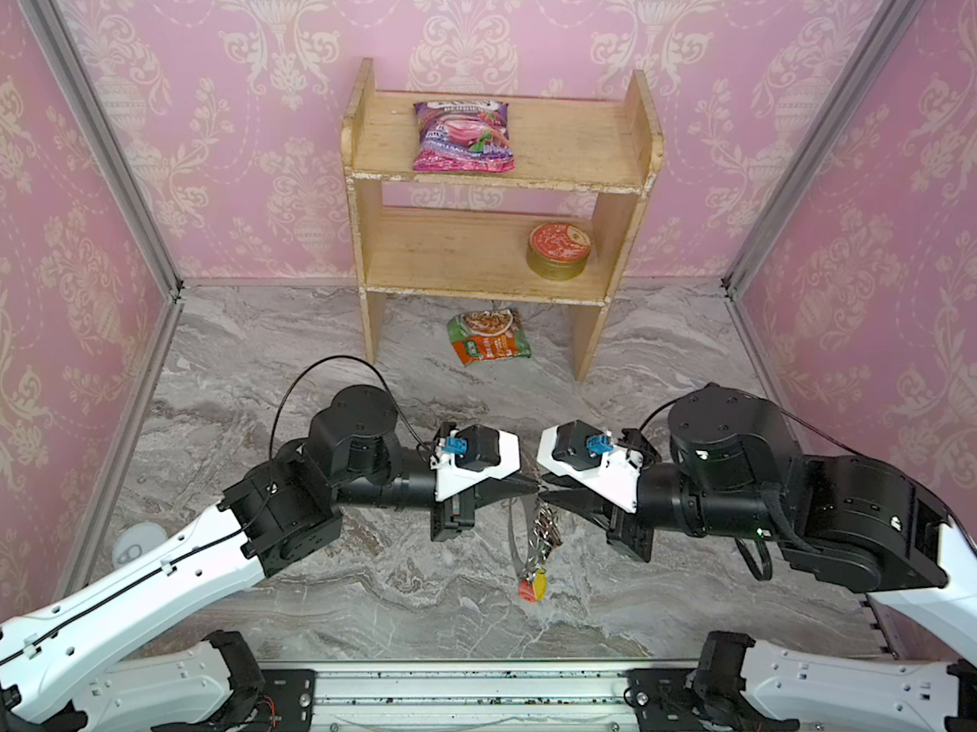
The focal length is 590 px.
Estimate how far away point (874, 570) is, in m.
0.371
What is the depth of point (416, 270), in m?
0.963
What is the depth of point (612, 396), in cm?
105.1
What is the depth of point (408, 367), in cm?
109.6
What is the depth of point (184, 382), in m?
1.076
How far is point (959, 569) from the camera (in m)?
0.383
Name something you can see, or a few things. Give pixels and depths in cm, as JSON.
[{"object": "green orange snack packet", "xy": [479, 334], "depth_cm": 112.1}, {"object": "round red gold tin", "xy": [557, 252], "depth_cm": 93.0}, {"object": "pink snack packet", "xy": [453, 136], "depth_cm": 76.9}, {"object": "aluminium base rail", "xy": [515, 730], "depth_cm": 73.5}, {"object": "wooden two-tier shelf", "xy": [610, 153], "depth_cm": 79.6}]
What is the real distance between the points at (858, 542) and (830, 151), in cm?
86.0
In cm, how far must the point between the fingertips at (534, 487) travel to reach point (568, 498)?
5.3
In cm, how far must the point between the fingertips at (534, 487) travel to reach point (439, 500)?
10.5
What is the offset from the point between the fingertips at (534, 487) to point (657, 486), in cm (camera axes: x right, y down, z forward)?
8.1, -2.6, -9.9
